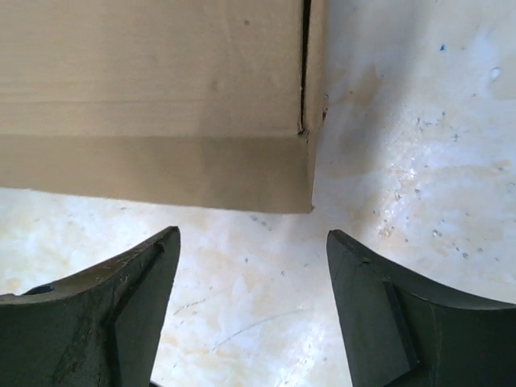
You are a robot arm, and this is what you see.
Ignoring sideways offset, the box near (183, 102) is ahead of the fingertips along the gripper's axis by 22 mm.
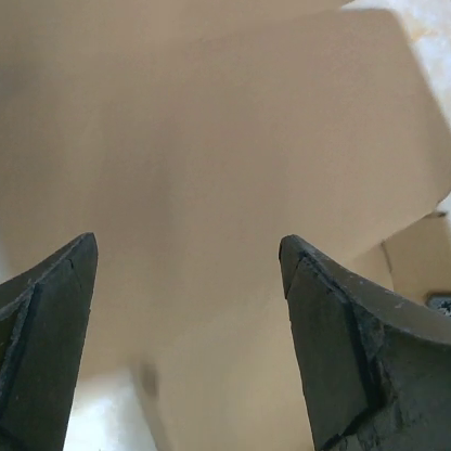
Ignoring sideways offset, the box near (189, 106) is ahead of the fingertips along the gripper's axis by 158 mm.
